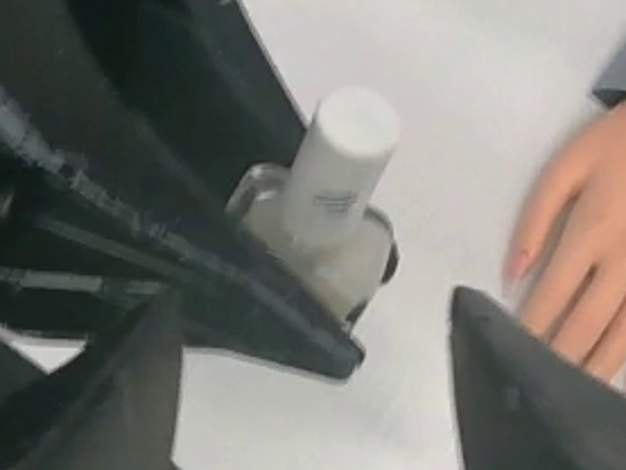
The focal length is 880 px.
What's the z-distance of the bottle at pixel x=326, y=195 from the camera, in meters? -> I'd estimate 0.155 m.
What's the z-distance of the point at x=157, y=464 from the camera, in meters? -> I'd estimate 0.122 m.
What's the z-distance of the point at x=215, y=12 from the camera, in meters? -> I'd estimate 0.166 m.
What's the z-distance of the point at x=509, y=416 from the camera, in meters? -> I'd estimate 0.100 m.
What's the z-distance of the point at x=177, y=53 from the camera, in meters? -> I'd estimate 0.168 m.
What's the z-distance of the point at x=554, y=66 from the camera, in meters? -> I'd estimate 0.466 m.
